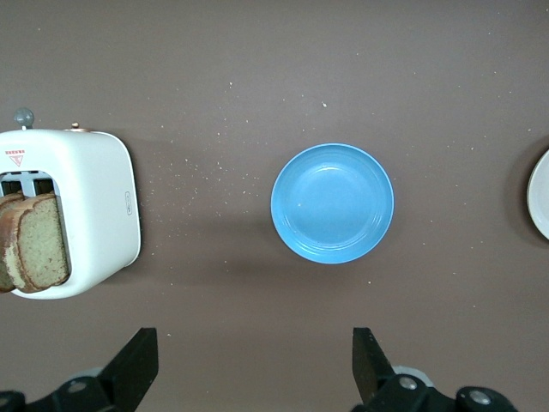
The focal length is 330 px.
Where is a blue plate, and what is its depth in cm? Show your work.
Location: (332, 203)
Edges: (270, 203), (394, 203)
Apparent size = 394 - 270 = 124 px
Physical size ≈ 20.0 cm
Depth = focal length * physical size / apparent size = 330 * 20.0 / 124 = 53.2 cm
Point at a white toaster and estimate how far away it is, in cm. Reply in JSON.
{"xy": [95, 207], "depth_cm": 44.3}
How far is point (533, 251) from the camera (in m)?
0.562
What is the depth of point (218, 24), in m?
0.520
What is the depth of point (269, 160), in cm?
55.5
